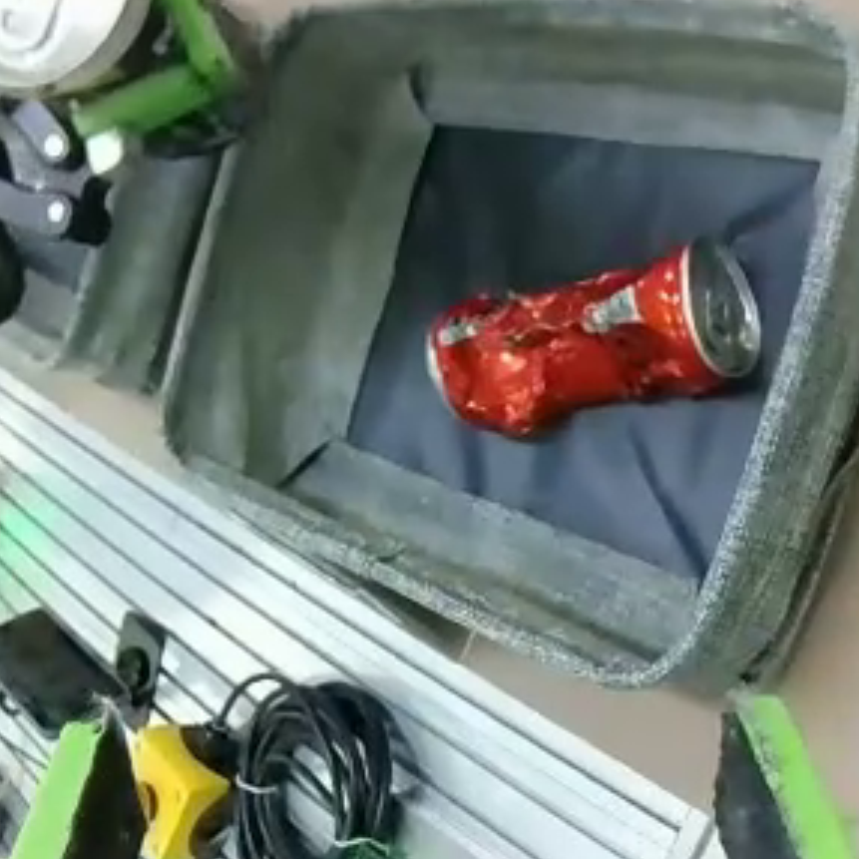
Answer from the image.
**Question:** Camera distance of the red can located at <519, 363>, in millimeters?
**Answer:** 416

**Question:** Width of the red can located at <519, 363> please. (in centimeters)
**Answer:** 4.7

